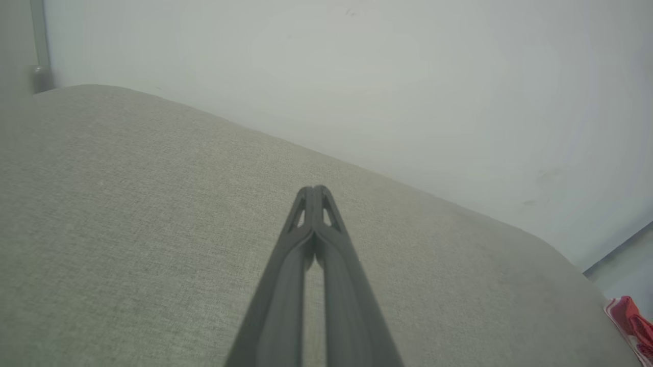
Q: distance between the spot at pixel (x=443, y=184) and the spot at pixel (x=162, y=76) in millimeters? Use a full sentence. Answer: Measured in 3D, the distance from the spot at pixel (x=443, y=184) to the spot at pixel (x=162, y=76) is 806 mm.
Who's farther from the camera here, the spot at pixel (x=436, y=205) or the spot at pixel (x=501, y=328)? Use a full sentence. Answer: Of the spot at pixel (x=436, y=205) and the spot at pixel (x=501, y=328), the one with the larger depth is the spot at pixel (x=436, y=205).
What's the distance between the spot at pixel (x=436, y=205) and the spot at pixel (x=501, y=328) in millimeters? Use a full sentence. Answer: Between the spot at pixel (x=436, y=205) and the spot at pixel (x=501, y=328), the distance is 234 mm.
what depth is the spot at pixel (x=105, y=292) at
(Unit: millimeters) Use a full sentence. Answer: Along the camera's viewing axis, the spot at pixel (x=105, y=292) is 167 mm out.
